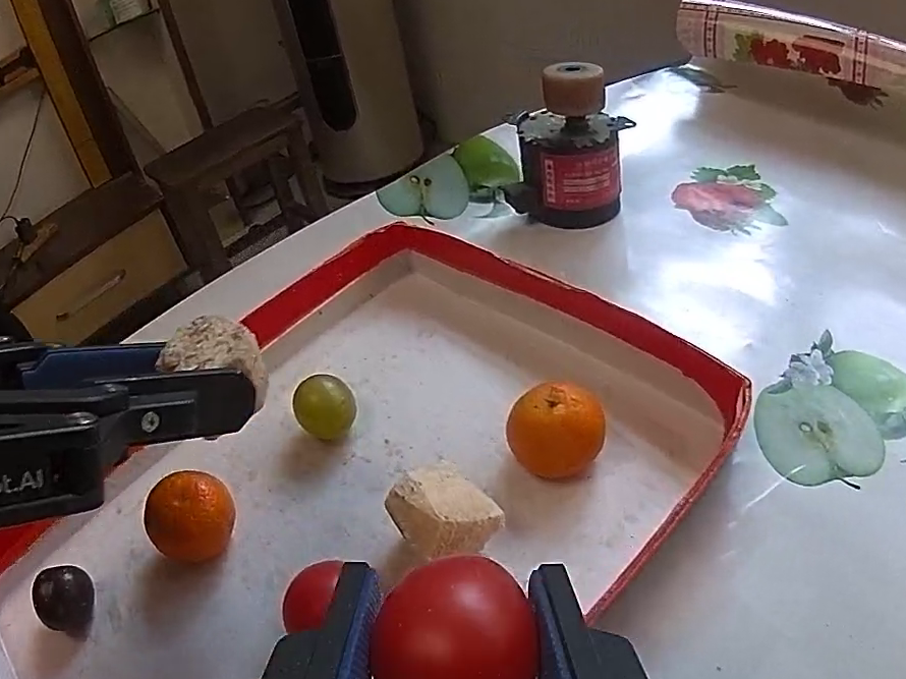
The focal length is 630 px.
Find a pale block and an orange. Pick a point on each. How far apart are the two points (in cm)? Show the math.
Pale block: at (442, 509), depth ≈ 19.6 cm
Orange: at (554, 430), depth ≈ 21.2 cm
Difference in the image plane ≈ 4.5 cm
Depth difference = 21.2 - 19.6 = 1.6 cm
Straight-line distance = √(difference in the image plane² + depth difference²) = √(4.5² + 1.6²) = 4.8 cm
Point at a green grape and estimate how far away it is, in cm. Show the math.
Pixel: (323, 405)
Edges: (294, 391), (355, 421)
Apparent span = √((355 - 294)² + (421 - 391)²) = 68 px
Actual span ≈ 2.8 cm
Distance from the camera = focal length · actual span / apparent span = 630 · 2.8 / 68 = 25.9 cm
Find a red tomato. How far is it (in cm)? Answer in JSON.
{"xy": [454, 640], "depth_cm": 9.4}
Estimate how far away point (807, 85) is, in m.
0.402
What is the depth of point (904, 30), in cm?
75.6
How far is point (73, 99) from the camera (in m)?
1.452
